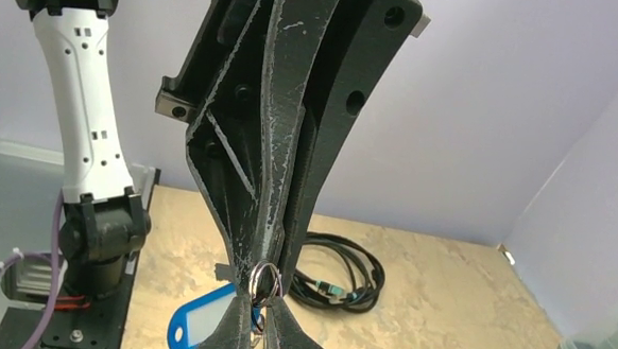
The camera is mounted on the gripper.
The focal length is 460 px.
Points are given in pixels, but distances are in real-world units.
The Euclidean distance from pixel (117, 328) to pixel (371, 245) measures 0.479 m.
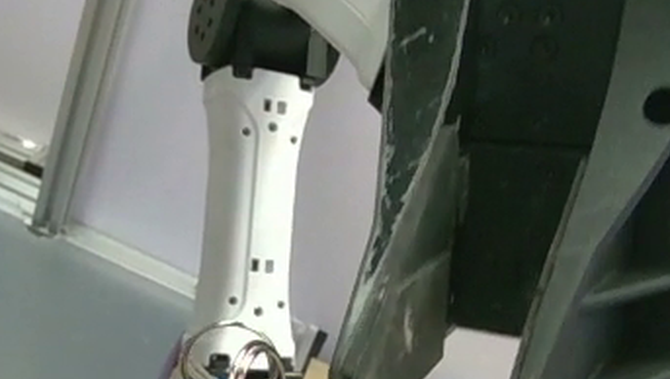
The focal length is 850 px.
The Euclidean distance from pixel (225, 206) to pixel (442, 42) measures 0.353 m.
